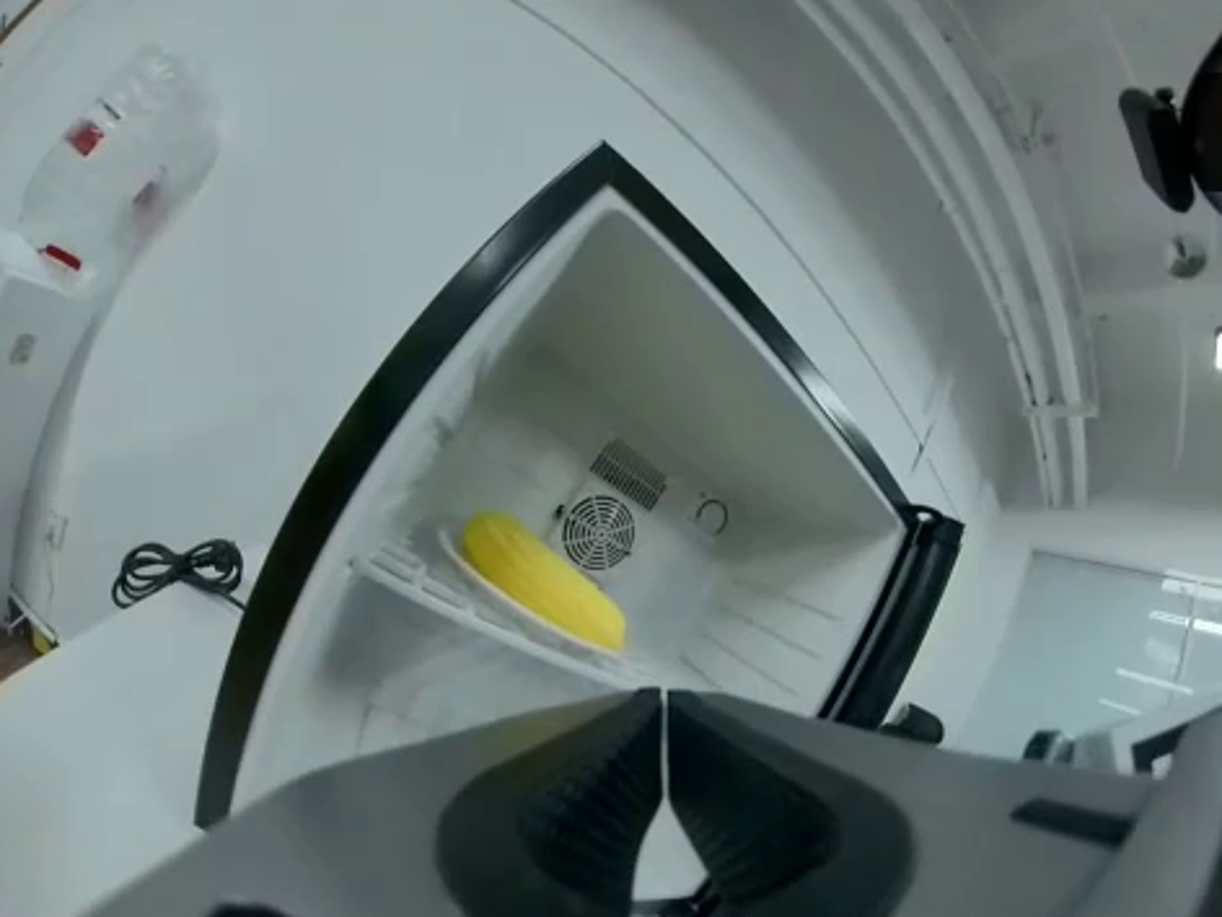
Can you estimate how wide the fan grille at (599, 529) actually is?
75 mm
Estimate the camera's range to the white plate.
224 mm
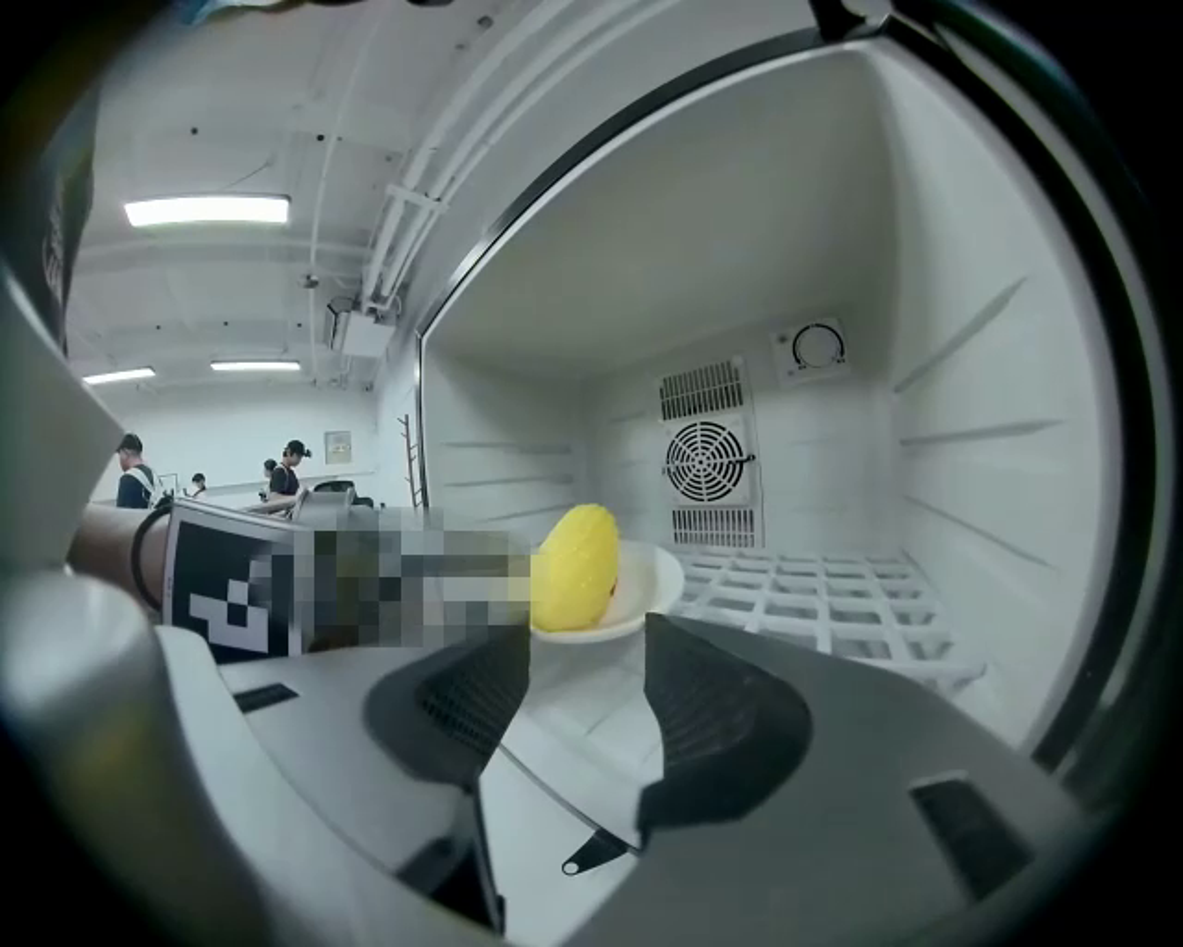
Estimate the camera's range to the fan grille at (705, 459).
262 mm
